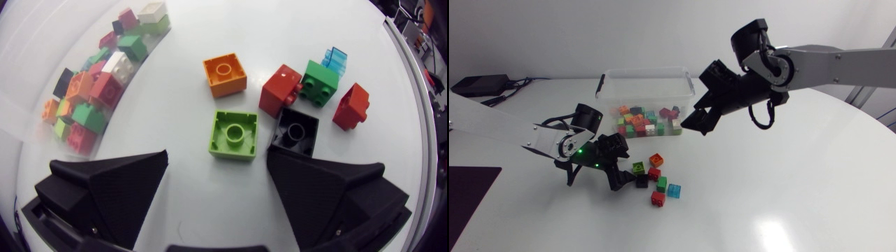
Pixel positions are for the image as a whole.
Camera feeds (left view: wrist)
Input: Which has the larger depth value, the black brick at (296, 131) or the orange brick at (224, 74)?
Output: The orange brick
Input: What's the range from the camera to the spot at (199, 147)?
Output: Approx. 12.9 cm
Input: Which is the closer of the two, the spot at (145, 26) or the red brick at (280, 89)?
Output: The red brick at (280, 89)
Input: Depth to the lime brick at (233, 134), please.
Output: Approx. 11.8 cm
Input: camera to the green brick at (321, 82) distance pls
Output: Approx. 10.6 cm
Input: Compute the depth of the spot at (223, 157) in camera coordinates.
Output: Approx. 12.0 cm
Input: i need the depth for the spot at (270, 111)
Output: Approx. 12.7 cm
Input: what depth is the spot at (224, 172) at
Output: Approx. 11.7 cm
